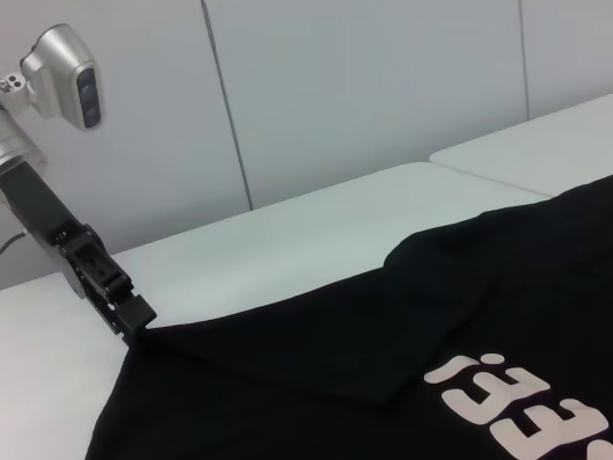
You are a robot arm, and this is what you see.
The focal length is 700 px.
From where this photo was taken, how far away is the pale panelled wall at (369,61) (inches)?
It's 33.8 in away.

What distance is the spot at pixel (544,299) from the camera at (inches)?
It's about 18.7 in away.

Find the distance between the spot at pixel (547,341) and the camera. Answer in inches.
About 16.9 in.

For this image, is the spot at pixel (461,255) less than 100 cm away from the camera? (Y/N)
Y

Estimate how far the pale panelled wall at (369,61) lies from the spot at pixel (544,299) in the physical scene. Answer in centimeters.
About 46.6 cm, straight-line.

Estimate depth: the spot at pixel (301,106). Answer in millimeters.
About 848 mm.

